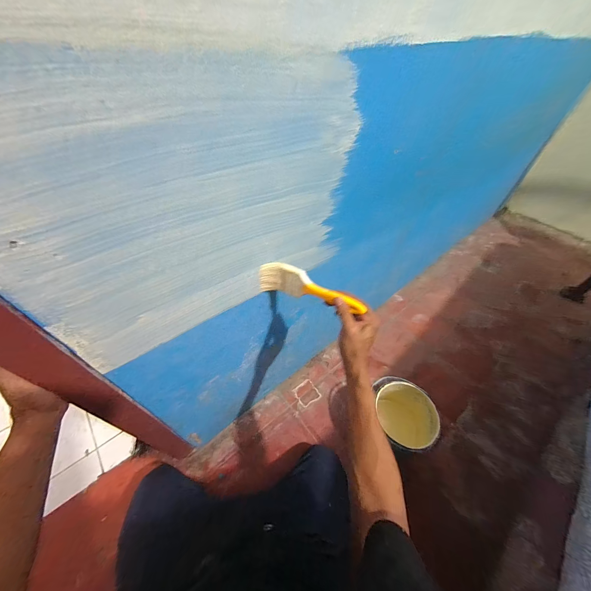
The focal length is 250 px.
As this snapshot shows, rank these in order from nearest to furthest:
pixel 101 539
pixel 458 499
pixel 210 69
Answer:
pixel 210 69
pixel 101 539
pixel 458 499

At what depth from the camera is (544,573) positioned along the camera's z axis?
33.0 centimetres

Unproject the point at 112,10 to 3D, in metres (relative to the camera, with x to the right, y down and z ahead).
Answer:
(-0.134, -0.208, 0.182)

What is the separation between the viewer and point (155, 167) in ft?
0.85

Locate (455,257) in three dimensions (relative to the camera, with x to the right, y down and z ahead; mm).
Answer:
(875, -209, 1361)

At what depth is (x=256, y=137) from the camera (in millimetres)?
307

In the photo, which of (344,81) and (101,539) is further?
(101,539)

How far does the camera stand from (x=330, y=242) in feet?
1.86

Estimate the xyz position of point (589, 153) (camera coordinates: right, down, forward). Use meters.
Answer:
(1.637, -0.792, 1.380)

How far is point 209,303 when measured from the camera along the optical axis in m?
0.43

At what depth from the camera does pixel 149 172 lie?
25.8cm

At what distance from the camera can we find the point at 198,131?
0.27 metres

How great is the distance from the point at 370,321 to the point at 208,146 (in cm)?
34.7

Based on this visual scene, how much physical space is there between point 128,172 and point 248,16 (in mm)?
186

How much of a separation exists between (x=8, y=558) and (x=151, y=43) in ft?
1.79

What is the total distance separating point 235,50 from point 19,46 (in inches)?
6.48

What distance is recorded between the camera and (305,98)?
0.32 m

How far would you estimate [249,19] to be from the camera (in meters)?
0.23

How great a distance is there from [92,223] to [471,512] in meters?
1.10

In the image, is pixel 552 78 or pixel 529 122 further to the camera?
pixel 529 122

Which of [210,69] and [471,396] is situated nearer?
[210,69]

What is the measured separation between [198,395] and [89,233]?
0.43 metres

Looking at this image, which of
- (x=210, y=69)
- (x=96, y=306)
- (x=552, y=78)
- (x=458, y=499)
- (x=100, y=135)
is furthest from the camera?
(x=552, y=78)
